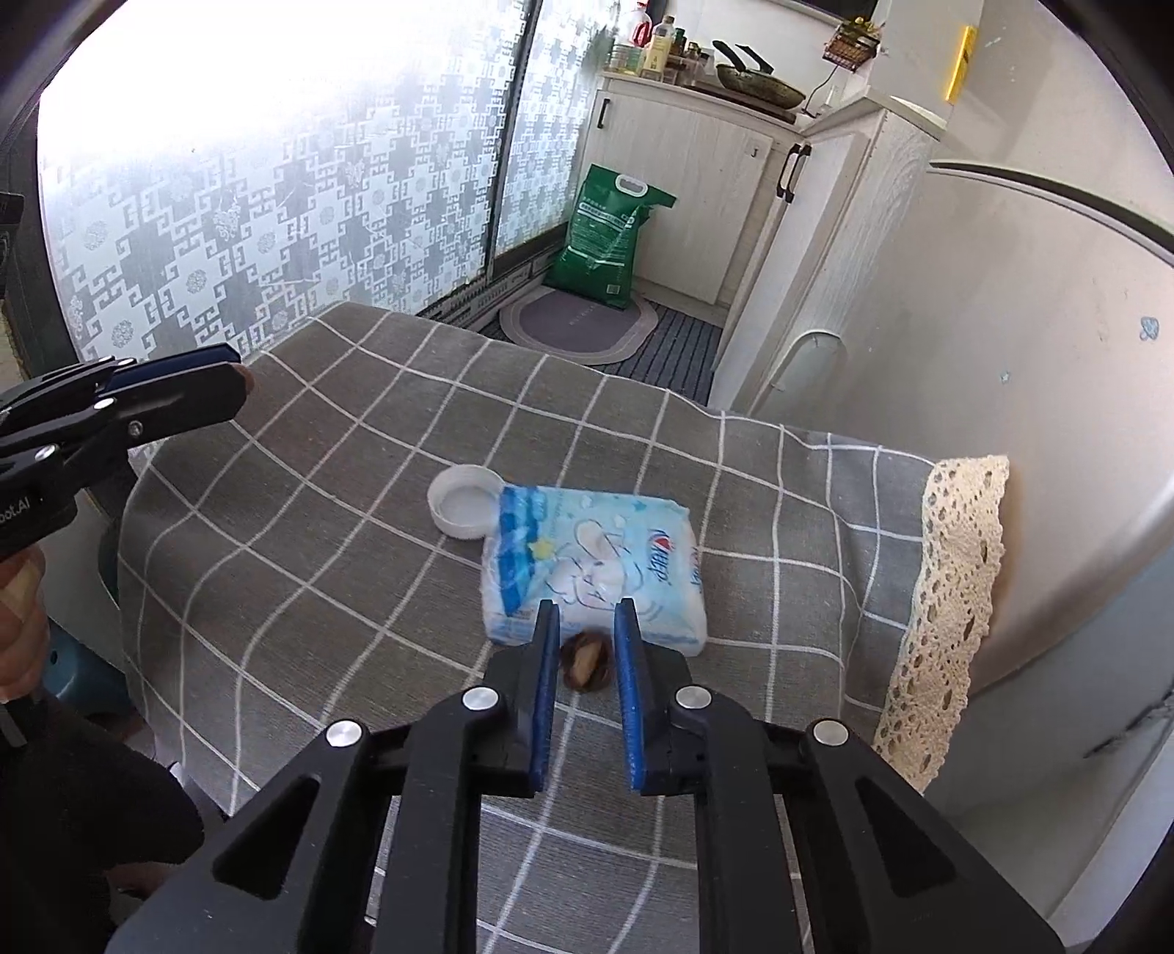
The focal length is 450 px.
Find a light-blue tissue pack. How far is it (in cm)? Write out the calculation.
Position in the image: (585, 551)
Edge pixels: (482, 563), (699, 575)
Size in the image = √((699 - 482)² + (575 - 563)²) = 217 px
True size ≈ 7.3 cm
Depth = focal length × true size / size in the image = 450 × 7.3 / 217 = 15.1 cm
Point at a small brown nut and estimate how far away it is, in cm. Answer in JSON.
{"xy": [585, 654], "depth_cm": 13.1}
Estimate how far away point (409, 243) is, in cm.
67.3
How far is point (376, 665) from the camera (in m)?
0.12
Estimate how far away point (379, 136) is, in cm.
45.2
